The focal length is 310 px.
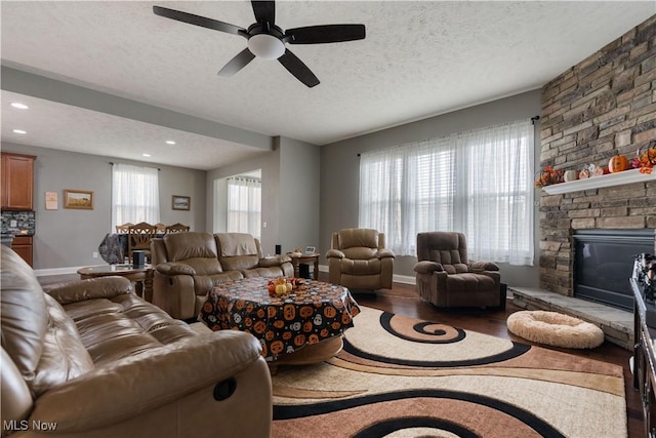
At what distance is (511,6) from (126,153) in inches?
278

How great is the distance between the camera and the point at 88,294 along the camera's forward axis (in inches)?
83.3

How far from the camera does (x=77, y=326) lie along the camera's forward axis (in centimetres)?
164

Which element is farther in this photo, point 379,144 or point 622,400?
point 379,144

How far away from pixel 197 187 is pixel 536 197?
768 centimetres

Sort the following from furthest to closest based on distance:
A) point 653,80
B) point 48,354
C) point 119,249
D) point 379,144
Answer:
point 379,144 → point 119,249 → point 653,80 → point 48,354

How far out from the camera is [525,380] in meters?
1.96

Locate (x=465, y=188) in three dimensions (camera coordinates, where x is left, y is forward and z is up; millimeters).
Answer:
(-2065, 4633, 461)

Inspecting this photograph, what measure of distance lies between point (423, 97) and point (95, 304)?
4.30 m

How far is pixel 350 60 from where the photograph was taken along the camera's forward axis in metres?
3.33

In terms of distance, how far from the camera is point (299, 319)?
1988 millimetres

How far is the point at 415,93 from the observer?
418 centimetres

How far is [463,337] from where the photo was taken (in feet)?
8.82

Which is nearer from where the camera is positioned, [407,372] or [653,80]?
[407,372]

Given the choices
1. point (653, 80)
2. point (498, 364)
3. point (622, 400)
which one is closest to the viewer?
point (622, 400)

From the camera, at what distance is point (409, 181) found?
5.30 meters

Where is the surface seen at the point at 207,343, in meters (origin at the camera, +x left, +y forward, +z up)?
(0.38, 0.98, -0.39)

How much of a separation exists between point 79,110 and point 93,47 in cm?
140

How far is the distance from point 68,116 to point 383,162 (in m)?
4.89

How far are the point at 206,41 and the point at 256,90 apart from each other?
1.12 m

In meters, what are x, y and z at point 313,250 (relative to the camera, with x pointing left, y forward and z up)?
(0.26, 5.35, -0.55)

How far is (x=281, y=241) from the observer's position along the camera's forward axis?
6.12 meters

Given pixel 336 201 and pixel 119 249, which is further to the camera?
pixel 336 201
